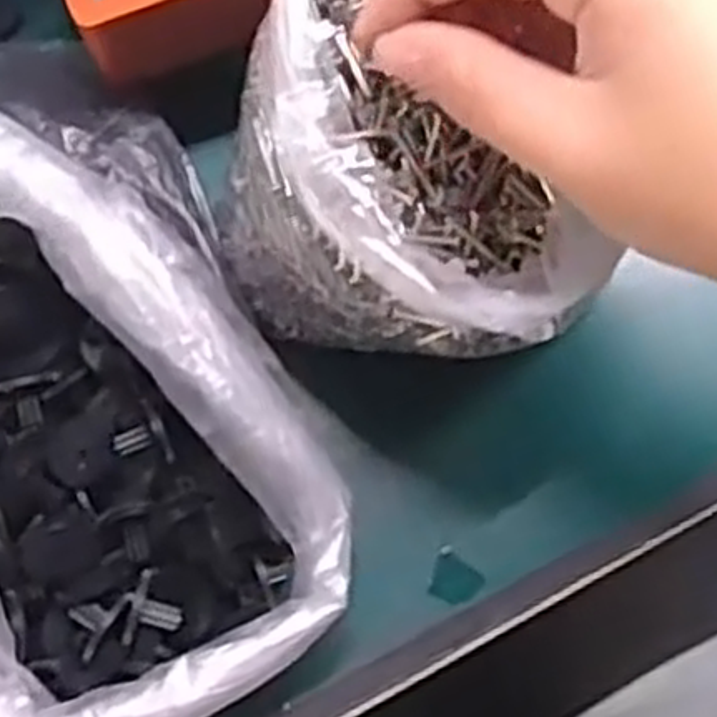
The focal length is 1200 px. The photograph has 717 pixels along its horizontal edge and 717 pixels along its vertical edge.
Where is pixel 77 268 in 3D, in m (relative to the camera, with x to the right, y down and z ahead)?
(-0.073, -0.023, 0.305)

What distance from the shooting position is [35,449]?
1.103 feet

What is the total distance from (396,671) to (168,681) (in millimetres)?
79

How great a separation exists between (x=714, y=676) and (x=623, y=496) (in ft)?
0.637

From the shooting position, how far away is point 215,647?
30.6 cm

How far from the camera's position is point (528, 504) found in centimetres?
35.5

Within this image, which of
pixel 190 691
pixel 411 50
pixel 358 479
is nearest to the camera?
pixel 411 50

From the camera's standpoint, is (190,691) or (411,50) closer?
(411,50)

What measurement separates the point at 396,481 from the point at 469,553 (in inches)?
1.16

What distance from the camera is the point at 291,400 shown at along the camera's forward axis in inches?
12.68

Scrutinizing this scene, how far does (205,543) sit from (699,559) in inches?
14.09

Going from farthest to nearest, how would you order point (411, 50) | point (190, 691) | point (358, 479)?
point (358, 479) → point (190, 691) → point (411, 50)

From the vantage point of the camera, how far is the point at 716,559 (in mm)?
607

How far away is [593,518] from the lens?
35.8 cm

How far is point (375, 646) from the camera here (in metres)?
0.352

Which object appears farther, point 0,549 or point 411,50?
point 0,549

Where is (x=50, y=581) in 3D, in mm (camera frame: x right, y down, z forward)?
(-83, 60, 325)

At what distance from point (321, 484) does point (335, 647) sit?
6.0 cm

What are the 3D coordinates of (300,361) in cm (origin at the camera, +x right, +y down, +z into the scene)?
(-1.7, 0.1, 34.9)

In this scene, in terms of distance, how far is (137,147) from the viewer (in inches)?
13.40

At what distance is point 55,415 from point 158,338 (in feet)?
0.182

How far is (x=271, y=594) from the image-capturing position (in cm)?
33.3
